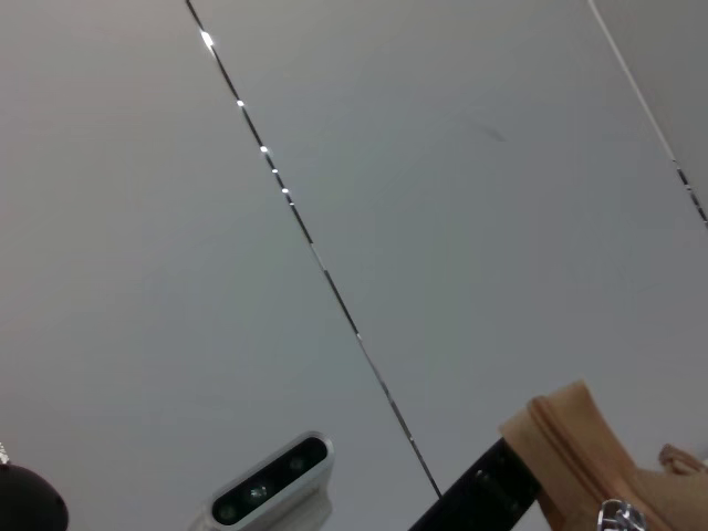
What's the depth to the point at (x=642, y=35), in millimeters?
738

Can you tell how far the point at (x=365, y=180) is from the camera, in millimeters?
746

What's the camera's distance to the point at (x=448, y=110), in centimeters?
75.3

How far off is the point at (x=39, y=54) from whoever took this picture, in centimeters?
72.4

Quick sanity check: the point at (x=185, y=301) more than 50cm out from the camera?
yes

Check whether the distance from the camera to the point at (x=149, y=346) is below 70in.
yes

